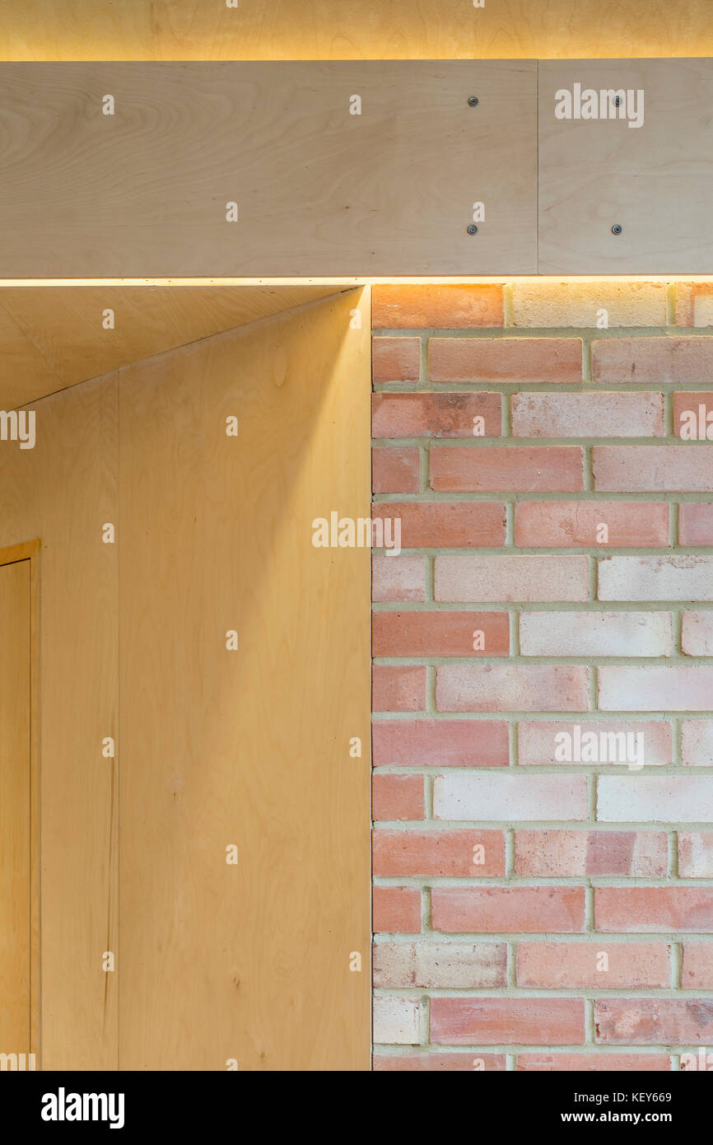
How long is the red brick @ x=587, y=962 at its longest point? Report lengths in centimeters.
21.5 cm.
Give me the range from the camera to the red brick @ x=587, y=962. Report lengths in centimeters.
179.6 cm.
